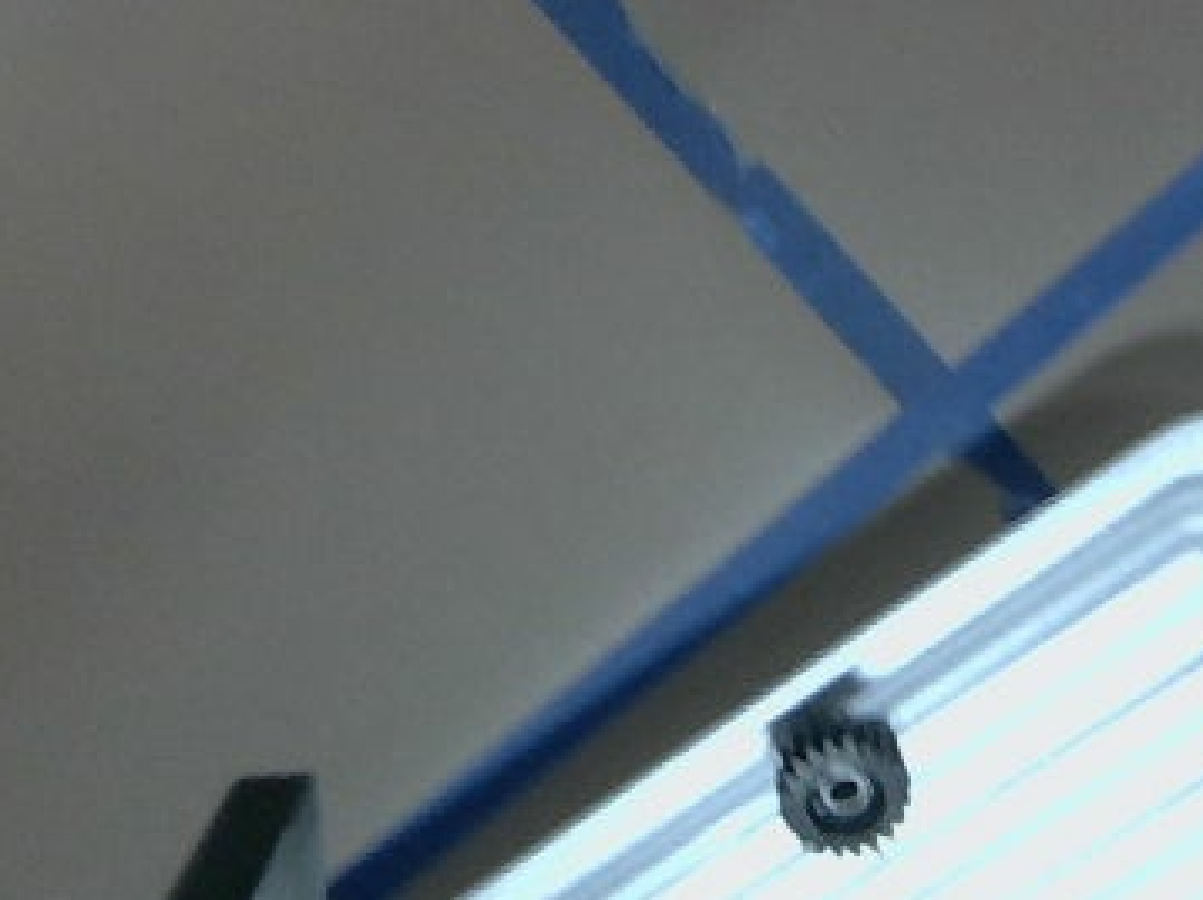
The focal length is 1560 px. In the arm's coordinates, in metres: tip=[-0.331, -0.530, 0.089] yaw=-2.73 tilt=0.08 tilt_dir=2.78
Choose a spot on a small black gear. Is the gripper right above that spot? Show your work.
Small black gear: pixel (838, 763)
Spot straight below the gripper: (709, 500)
Gap right in the picture ≈ 0.019 m
Gap up in the picture ≈ -0.041 m
Picture right, in the arm's axes = (cos(yaw), sin(yaw)) = (cos(-2.73), sin(-2.73)) = (-0.916, -0.400)
Picture up, in the arm's axes = (-sin(yaw), cos(yaw)) = (0.400, -0.916)
Move = gap right × picture right + gap up × picture up = 0.019 × (-0.916, -0.400) + (-0.041) × (0.400, -0.916) = (-0.034, 0.030) m
New position = tip + move = (-0.331, -0.530) + (-0.034, 0.030) = (-0.365, -0.500) m
Length of the move = √((-0.034)² + 0.030²) = 0.045 m
Lined up (within 0.02 m)? 0.045 ≥ 0.02, so no
